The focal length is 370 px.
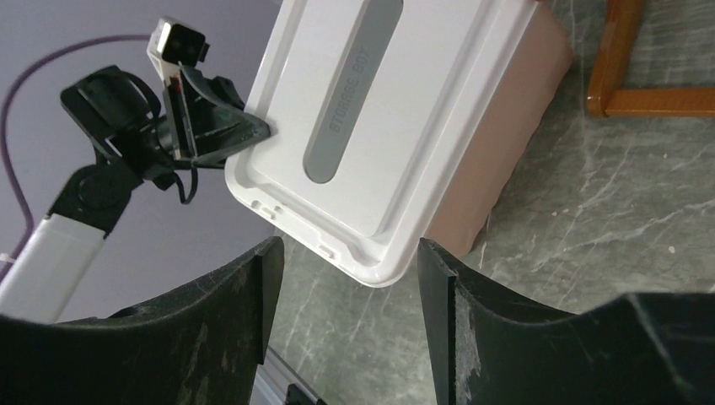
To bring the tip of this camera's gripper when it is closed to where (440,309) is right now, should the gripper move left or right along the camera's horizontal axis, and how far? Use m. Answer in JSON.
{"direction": "right", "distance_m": 0.027}

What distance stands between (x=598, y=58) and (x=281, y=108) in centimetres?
28.3

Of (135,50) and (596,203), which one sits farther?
(135,50)

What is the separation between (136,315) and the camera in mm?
70

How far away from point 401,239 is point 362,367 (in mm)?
318

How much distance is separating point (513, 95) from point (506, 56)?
55 millimetres

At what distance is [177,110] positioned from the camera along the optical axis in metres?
0.36

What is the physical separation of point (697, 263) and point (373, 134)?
27.2cm

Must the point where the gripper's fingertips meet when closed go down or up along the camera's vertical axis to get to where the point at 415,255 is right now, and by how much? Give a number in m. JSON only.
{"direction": "down", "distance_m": 0.028}

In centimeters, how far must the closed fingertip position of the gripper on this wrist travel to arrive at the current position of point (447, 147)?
15.9

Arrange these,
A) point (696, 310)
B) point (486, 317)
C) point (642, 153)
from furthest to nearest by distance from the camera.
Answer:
1. point (642, 153)
2. point (486, 317)
3. point (696, 310)

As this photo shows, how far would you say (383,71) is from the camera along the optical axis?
0.33 m

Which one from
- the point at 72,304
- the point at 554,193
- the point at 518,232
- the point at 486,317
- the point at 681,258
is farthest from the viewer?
the point at 72,304

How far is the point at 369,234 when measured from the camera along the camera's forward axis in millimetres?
324

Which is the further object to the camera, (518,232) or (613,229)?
(518,232)

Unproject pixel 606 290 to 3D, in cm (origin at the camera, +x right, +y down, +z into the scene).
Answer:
(21.0, 7.8, 31.4)

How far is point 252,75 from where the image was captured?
75.0 cm

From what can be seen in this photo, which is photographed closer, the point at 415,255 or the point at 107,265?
the point at 415,255

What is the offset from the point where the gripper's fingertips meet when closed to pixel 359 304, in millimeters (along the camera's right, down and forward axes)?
(-1, 139, 409)

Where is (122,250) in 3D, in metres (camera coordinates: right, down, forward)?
(-0.423, 0.086, 0.635)

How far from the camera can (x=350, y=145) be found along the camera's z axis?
0.36 meters

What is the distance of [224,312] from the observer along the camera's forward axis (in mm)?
87

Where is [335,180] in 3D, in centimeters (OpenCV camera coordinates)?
(-2.9, -2.0, 36.4)

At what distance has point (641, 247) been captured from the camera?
29.8 centimetres

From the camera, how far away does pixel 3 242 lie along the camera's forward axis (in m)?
0.54

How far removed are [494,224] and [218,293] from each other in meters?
0.36
